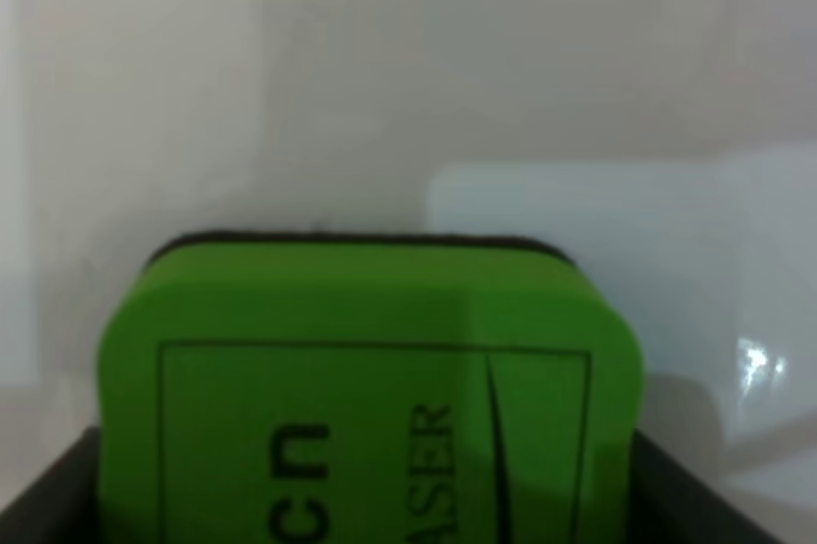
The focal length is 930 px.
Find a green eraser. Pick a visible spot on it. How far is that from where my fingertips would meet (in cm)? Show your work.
Where the fingertips would meet: at (352, 467), depth ≈ 12.0 cm
Green eraser: at (375, 419), depth ≈ 9.3 cm
Ahead = object depth - fingertip depth = 9.3 - 12.0 = -2.7 cm
Right of the fingertips ≈ 0.2 cm
Down from the fingertips ≈ -1.1 cm
Total distance = √(ahead² + right² + down²) = √((-2.7)² + 0.2² + (-1.1)²) = 2.9 cm
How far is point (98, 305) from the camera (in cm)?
11.6
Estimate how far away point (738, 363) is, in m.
0.11
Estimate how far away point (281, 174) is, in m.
0.11
